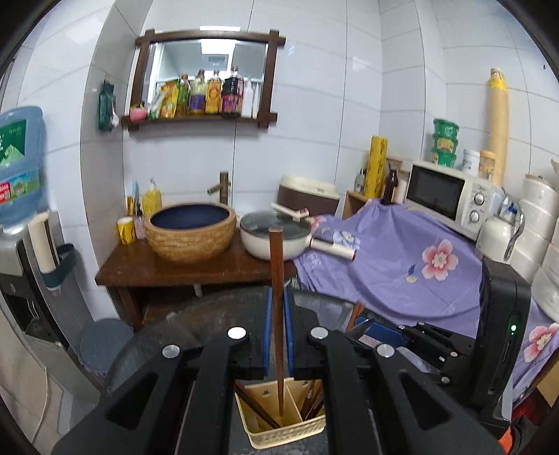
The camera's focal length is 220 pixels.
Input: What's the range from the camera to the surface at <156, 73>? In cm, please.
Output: 70.1
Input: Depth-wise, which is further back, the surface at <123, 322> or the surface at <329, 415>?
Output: surface at <123, 322>
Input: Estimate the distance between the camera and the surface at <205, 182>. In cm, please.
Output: 102.2
